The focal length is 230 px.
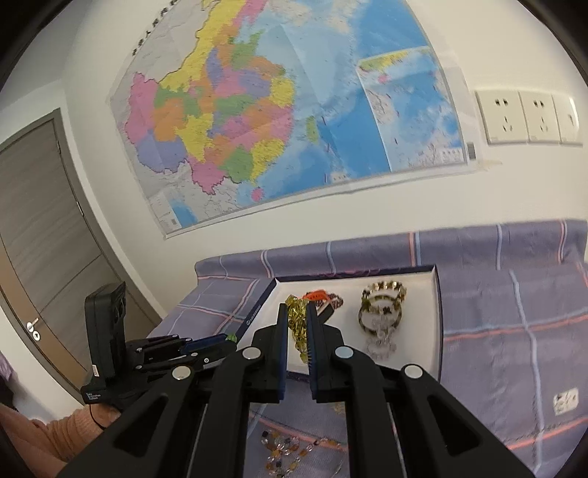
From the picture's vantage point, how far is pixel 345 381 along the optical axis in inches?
2.66

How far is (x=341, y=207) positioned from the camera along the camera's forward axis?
0.404 metres

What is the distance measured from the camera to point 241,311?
1.434ft

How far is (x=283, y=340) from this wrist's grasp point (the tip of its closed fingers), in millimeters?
39

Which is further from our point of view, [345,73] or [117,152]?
[117,152]

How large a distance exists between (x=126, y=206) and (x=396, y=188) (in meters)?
1.053

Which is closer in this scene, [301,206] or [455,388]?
[455,388]

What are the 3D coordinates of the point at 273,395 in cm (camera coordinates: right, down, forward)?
(-0.7, 4.8, 6.6)

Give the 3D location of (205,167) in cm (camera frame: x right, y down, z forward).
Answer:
(-21.5, -20.8, 48.4)

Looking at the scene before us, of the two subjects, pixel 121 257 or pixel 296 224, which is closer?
pixel 296 224

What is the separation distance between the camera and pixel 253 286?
1.613ft

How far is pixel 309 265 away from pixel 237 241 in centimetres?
21.7

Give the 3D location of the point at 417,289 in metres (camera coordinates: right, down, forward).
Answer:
(0.184, 0.053, 0.302)

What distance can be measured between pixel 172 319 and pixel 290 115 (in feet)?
1.756

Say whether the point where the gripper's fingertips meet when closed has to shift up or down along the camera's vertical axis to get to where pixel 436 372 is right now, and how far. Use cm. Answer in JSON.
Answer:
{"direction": "down", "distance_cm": 9.0}

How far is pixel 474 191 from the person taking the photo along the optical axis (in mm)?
271

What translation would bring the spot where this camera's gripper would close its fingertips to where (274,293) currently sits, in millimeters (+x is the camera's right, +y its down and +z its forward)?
(-41, 40, 301)

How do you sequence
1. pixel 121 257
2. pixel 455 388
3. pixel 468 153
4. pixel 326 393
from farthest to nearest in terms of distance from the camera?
pixel 121 257, pixel 468 153, pixel 455 388, pixel 326 393

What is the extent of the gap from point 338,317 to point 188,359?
0.728 feet

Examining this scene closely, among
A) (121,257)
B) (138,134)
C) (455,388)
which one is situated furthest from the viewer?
(121,257)

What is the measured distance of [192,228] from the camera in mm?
646

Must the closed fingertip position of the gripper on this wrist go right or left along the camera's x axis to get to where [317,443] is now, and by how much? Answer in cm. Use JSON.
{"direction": "right", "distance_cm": 2.3}

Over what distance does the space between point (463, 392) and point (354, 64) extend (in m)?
0.451

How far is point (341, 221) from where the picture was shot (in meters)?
0.421

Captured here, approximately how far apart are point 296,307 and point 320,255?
1.059 feet

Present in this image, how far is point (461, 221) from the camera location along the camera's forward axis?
309 millimetres

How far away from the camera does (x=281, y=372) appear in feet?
0.242
